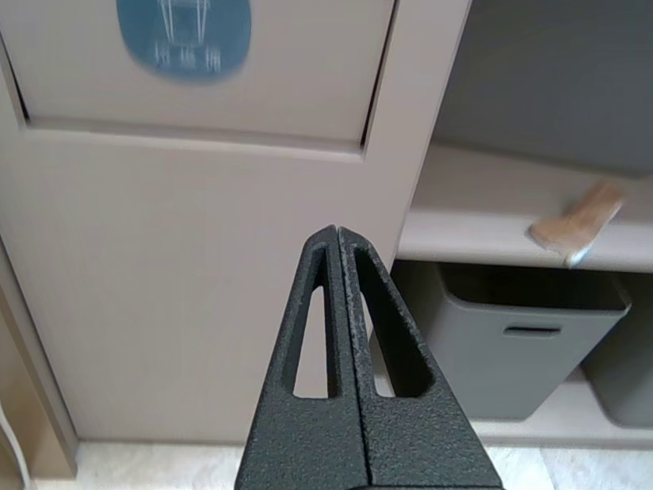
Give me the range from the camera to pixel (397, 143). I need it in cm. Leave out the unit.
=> 47.1
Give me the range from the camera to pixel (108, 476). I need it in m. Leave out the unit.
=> 0.768
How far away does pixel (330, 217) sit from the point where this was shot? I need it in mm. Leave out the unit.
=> 519
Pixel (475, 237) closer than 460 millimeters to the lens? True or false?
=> False.
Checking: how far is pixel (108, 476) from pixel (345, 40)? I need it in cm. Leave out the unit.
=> 72.1
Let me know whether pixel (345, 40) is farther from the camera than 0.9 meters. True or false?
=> False.
